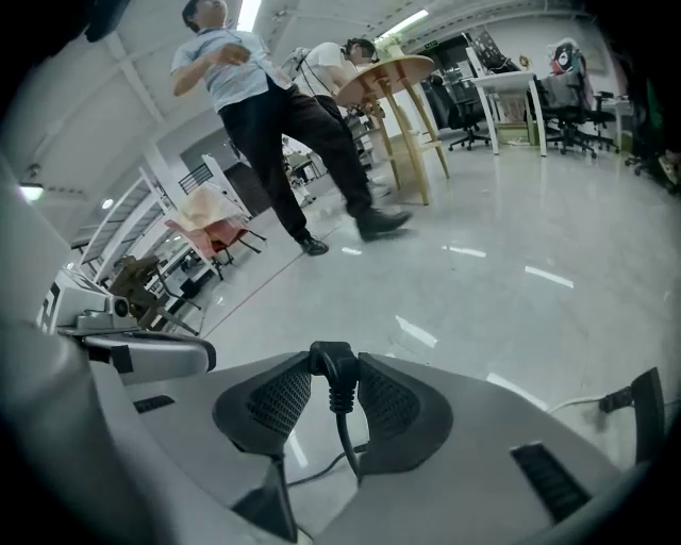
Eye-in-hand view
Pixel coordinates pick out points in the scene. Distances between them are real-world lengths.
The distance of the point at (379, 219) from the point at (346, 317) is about 443 millimeters.
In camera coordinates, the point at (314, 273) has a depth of 739 millimeters.
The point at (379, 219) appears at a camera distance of 666 millimeters.
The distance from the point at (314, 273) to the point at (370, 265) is 276 millimeters.
